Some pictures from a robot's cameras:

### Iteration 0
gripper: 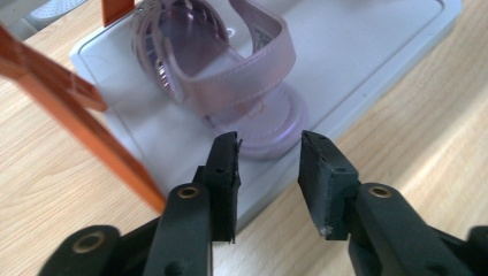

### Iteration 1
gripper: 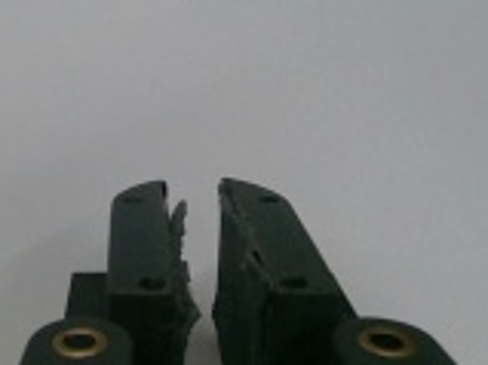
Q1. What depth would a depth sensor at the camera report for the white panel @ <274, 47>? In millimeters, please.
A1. The distance between the lens and the white panel @ <274, 47> is 168 mm.

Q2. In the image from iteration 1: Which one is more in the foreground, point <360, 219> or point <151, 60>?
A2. The nearer to the camera, of point <360, 219> and point <151, 60>, is point <360, 219>.

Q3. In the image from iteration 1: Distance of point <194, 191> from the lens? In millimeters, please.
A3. Along the camera's viewing axis, point <194, 191> is 123 mm out.

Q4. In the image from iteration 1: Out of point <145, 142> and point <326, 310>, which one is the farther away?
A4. Between point <326, 310> and point <145, 142>, the one that lies farther from the camera is point <145, 142>.

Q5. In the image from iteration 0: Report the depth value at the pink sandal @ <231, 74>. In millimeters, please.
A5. Relative to the camera, the pink sandal @ <231, 74> sits at a depth of 87 mm.

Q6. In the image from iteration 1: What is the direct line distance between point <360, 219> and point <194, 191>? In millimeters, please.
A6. The direct distance between point <360, 219> and point <194, 191> works out to 29 mm.

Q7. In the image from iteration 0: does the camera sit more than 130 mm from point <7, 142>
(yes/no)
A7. yes

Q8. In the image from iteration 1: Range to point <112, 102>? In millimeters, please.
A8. From the look of it, point <112, 102> is 145 mm from the camera.

